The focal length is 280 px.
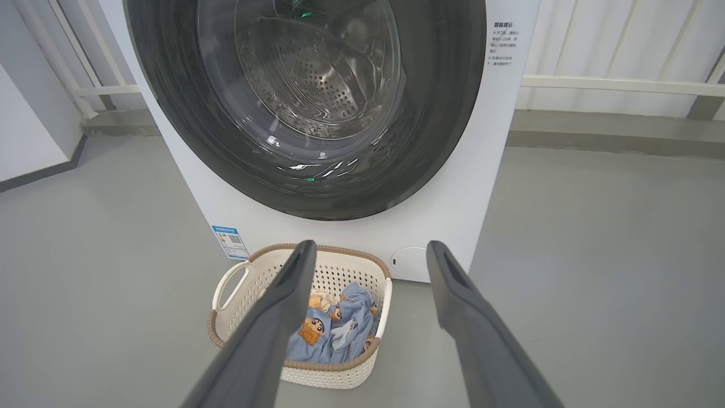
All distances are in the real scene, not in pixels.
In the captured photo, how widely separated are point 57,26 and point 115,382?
174.0cm

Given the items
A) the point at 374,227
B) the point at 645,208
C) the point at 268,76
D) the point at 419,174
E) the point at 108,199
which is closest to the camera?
the point at 419,174

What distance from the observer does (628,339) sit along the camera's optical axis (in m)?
0.481

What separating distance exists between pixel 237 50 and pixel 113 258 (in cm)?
69.2

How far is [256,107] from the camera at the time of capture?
45.7 centimetres

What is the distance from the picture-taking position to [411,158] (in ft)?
1.236

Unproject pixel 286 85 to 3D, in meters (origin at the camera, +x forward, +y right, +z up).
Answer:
(0.441, -0.118, 0.187)

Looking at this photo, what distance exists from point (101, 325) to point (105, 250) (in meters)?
0.281

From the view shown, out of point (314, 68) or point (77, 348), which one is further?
point (77, 348)

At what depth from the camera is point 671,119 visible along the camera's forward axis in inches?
41.56

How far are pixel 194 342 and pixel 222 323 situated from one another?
156 millimetres

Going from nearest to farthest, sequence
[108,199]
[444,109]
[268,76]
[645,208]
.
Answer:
1. [444,109]
2. [268,76]
3. [645,208]
4. [108,199]

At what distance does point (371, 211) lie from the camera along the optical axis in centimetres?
44.3

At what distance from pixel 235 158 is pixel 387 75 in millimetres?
278

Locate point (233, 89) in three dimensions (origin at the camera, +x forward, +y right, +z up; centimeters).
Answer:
(43.5, -20.0, 18.0)

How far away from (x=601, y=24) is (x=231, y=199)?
1.286 meters

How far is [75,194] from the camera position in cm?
102.2

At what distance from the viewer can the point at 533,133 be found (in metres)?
1.034

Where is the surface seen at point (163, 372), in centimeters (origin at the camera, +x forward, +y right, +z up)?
(49.6, -35.7, -30.5)

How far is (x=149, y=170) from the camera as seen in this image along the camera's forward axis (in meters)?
1.129

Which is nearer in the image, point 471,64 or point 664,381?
point 471,64

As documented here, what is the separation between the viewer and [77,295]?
2.107 ft

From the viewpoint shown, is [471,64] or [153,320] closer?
[471,64]
